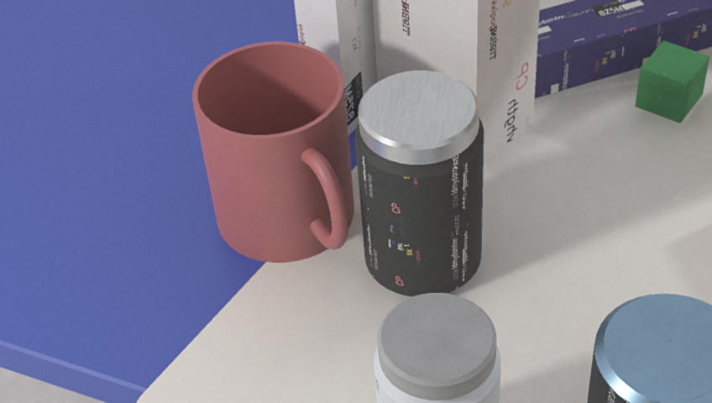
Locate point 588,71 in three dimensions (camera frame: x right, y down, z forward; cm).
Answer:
(16.6, -9.3, 87.0)

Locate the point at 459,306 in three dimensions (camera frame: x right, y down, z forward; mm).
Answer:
(51, 52, 599)

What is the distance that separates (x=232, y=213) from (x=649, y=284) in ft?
0.853

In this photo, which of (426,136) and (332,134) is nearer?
(426,136)

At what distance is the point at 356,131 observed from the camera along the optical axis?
695mm

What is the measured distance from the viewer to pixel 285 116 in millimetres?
801

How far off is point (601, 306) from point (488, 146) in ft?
0.479

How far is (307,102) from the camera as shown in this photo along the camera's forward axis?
78.7 cm

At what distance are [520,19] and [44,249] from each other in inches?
13.46

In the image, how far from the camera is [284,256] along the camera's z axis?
76.8cm

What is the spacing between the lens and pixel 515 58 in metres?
0.790

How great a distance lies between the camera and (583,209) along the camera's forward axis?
0.790 m

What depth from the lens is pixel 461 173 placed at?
2.210 feet

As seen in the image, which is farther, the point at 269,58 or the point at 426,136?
the point at 269,58

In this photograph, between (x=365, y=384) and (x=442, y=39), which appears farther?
(x=442, y=39)

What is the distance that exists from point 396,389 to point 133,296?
0.237m

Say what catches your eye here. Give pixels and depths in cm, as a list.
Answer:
- jar [421, 182]: 66.8 cm

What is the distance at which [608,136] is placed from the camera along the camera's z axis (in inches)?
32.98
